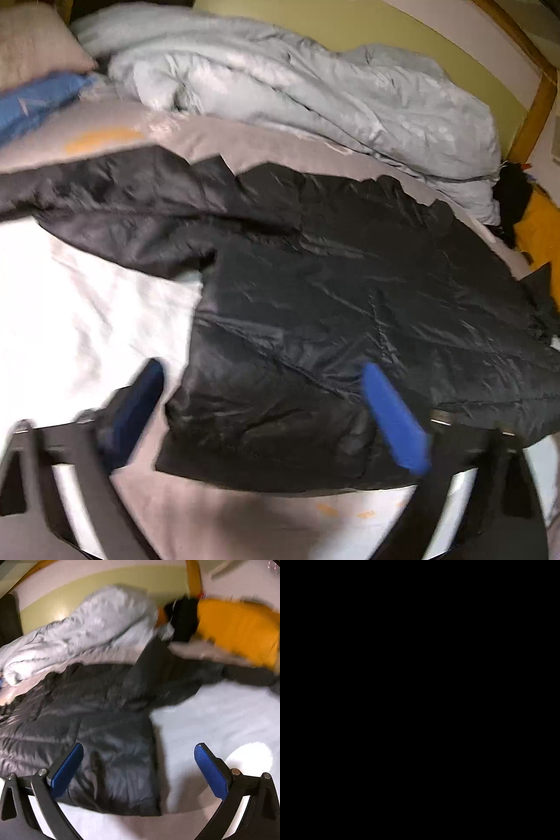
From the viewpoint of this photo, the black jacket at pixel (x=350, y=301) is 208 millimeters away.
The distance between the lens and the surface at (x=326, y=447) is 127 millimeters.
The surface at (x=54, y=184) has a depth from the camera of 192 millimeters.
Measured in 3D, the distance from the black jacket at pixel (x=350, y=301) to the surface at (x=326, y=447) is 116 millimeters.
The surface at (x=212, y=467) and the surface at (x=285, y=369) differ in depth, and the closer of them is the surface at (x=212, y=467).
